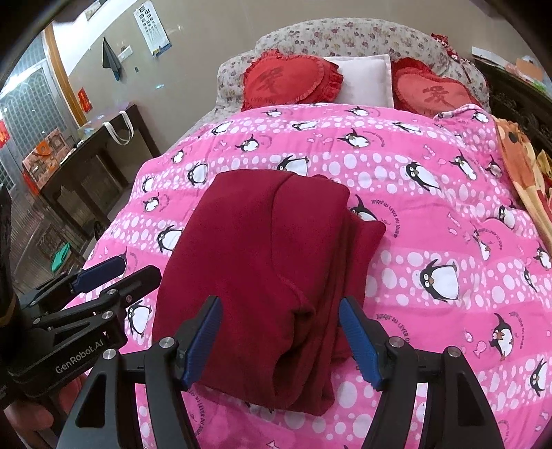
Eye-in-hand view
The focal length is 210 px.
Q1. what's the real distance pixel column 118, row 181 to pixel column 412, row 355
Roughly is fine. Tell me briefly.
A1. It's about 2772 millimetres.

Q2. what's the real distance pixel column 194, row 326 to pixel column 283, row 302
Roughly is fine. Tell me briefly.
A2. It's about 76 millimetres.

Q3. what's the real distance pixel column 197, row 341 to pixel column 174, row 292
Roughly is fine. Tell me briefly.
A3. It's about 133 millimetres.

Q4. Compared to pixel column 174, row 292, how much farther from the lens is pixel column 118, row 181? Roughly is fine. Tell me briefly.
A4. About 1713 millimetres.

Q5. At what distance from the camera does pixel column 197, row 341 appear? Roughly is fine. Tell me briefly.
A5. Approximately 78 millimetres.

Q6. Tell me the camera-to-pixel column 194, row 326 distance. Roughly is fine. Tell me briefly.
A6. It's roughly 86 millimetres from the lens.

